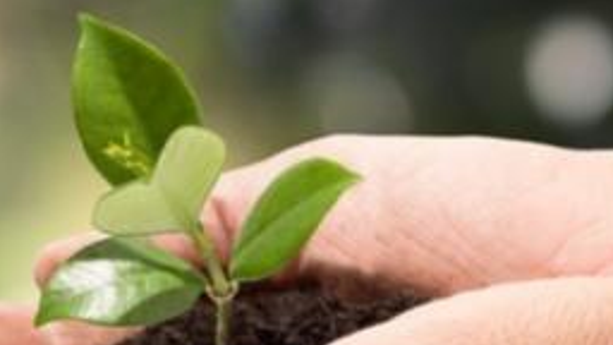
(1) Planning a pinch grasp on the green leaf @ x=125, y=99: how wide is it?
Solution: 0.022 meters
